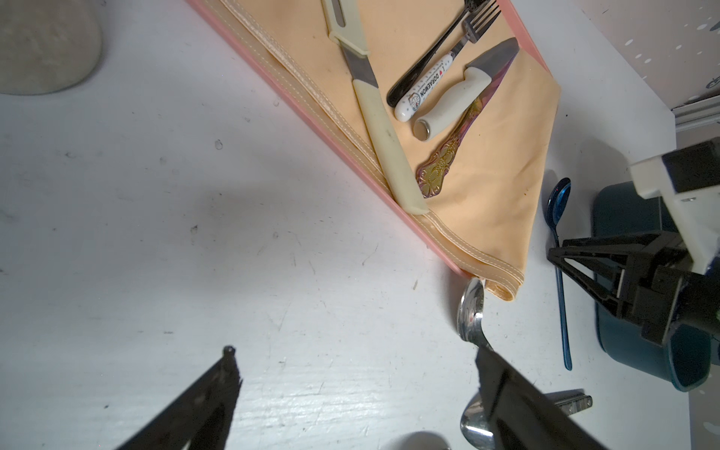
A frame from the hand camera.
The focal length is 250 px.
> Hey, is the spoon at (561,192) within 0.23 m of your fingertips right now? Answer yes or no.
no
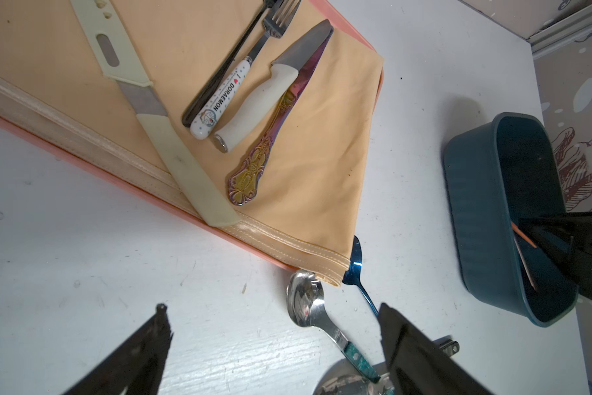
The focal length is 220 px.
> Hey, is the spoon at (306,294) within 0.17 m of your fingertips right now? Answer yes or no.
yes
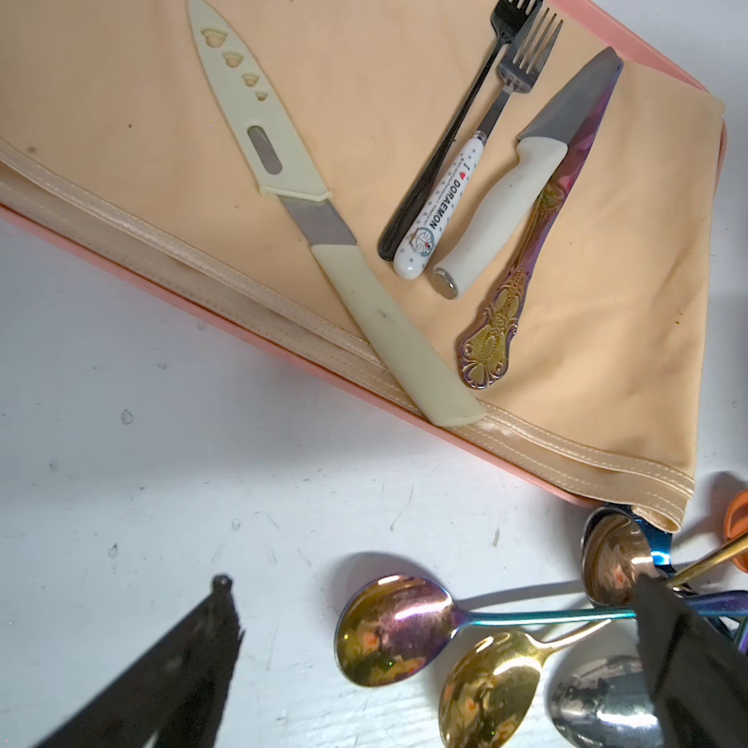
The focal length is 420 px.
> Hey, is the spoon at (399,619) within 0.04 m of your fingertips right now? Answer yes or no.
no
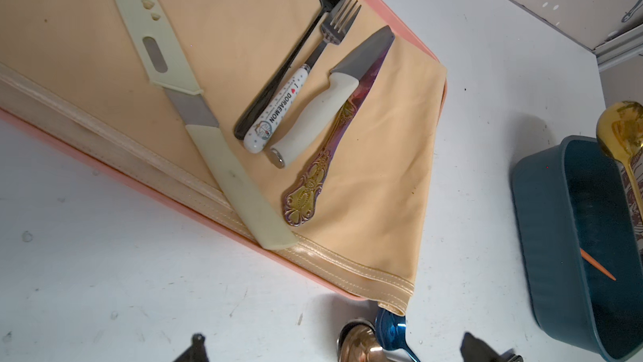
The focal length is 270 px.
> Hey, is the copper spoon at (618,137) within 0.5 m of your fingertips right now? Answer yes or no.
yes
